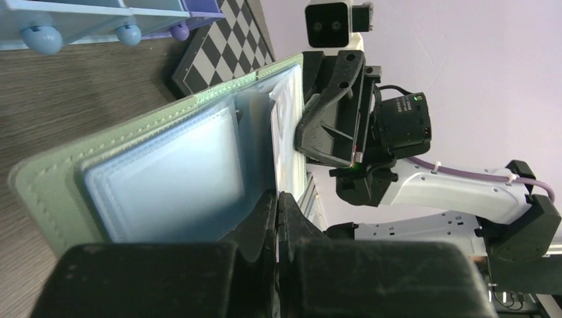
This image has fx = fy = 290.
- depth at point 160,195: 9 centimeters
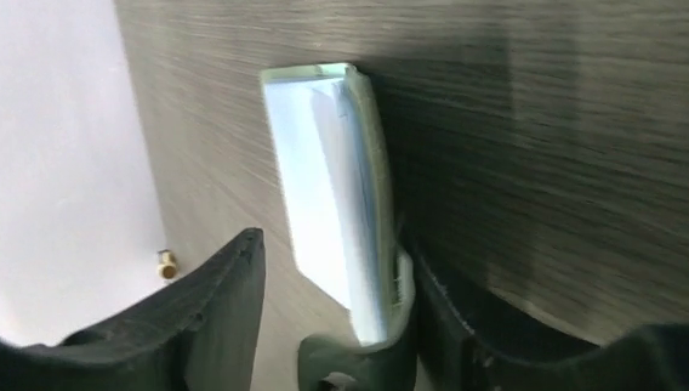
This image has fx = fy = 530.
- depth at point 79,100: 66 centimeters
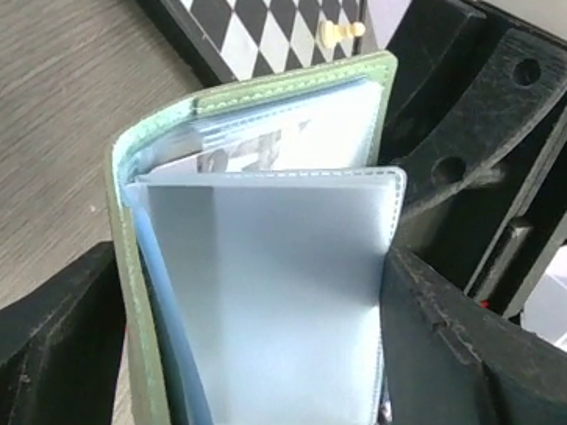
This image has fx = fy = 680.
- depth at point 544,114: 18 centimeters
